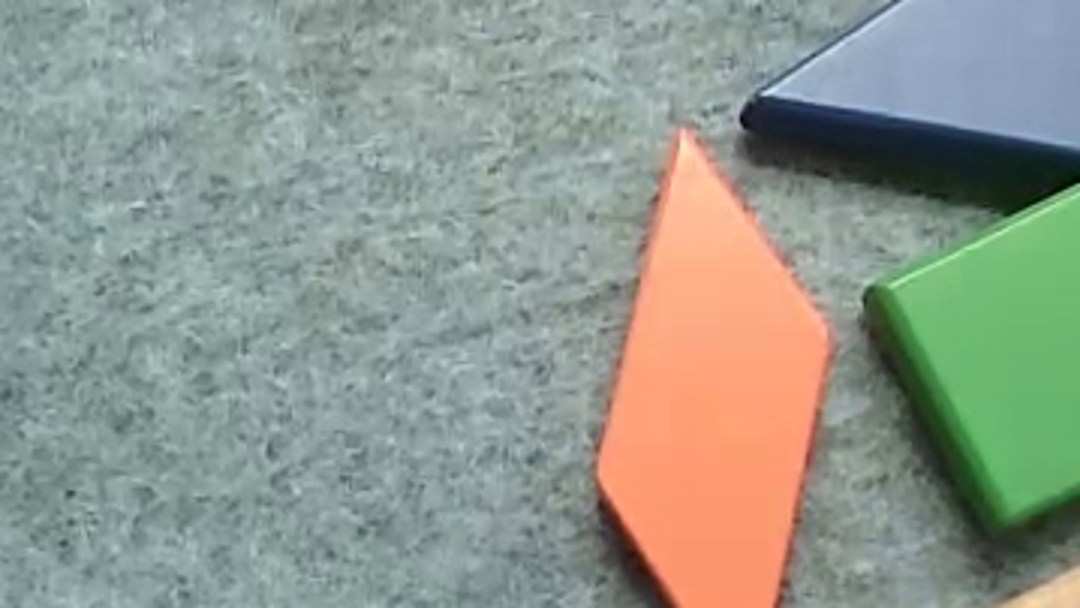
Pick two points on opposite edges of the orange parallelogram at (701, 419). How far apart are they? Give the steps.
True size ≈ 2.6 cm
Edges: (610, 400), (813, 444)
Size in pixels = sqrt((813 - 610)^2 + (444 - 400)^2) = 208 px
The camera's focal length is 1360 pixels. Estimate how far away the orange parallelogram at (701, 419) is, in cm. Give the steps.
Distance = focal length * true size / size in pixels = 1360 * 2.6 / 208 = 17.0 cm
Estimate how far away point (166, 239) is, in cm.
19.0
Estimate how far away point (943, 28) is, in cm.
17.7
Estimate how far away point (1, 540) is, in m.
0.18
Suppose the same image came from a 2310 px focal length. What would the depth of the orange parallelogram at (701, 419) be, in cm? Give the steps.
Distance = focal length * true size / size in pixels = 2310 * 2.6 / 208 = 28.9 cm
